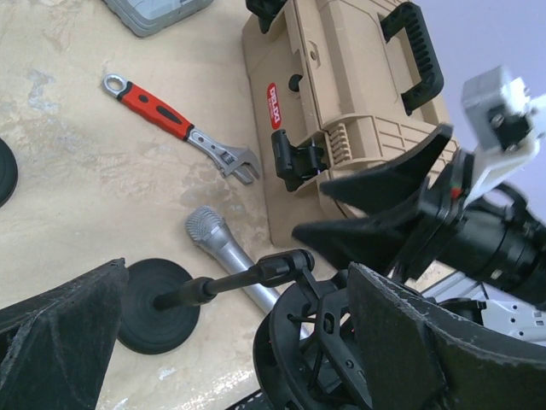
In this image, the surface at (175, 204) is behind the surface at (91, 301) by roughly 38 cm.
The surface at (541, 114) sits 20 cm from the camera.
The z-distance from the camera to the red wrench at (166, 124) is 51 cm.
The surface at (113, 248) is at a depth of 42 cm.
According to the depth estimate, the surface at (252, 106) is 63 cm from the camera.
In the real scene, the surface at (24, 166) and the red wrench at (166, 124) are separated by 18 cm, point to point.
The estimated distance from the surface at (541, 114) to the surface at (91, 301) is 23 cm.
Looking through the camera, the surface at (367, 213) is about 36 cm away.
